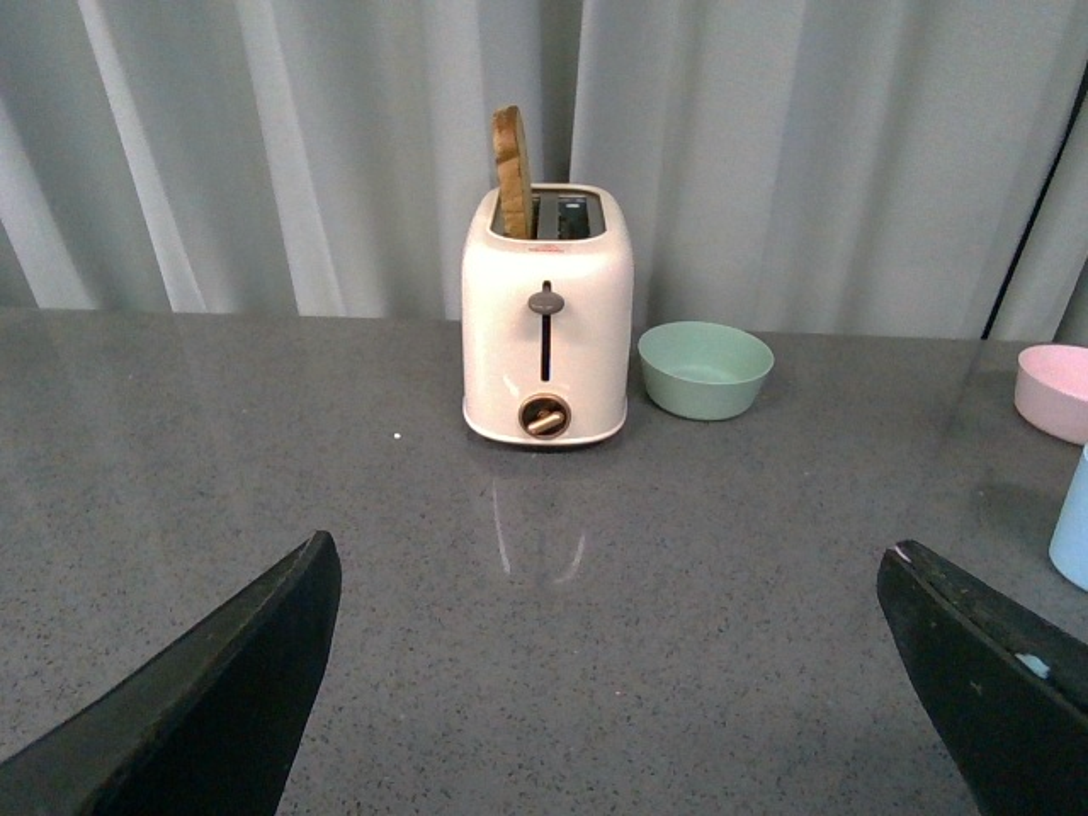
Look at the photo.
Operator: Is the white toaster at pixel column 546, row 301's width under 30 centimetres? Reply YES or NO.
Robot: YES.
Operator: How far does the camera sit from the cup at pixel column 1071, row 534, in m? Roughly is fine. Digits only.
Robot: 0.43
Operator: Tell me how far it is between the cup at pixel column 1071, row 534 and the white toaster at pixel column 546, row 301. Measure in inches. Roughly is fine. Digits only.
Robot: 14
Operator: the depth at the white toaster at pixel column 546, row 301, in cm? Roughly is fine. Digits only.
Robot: 45
